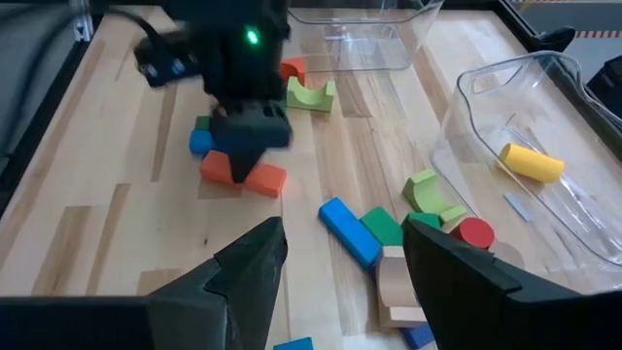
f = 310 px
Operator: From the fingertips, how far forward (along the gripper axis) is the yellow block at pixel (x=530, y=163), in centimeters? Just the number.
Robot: 25.0
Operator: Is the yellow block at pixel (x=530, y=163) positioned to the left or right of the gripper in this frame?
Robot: right
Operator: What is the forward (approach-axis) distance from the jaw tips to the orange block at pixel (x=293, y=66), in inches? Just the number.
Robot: 14.2
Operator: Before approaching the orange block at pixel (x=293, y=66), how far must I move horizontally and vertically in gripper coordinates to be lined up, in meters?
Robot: left: 0.044 and up: 0.047
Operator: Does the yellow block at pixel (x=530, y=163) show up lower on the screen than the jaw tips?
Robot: no
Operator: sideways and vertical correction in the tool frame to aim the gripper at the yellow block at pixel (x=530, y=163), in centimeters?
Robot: right: 23.8 and down: 5.8
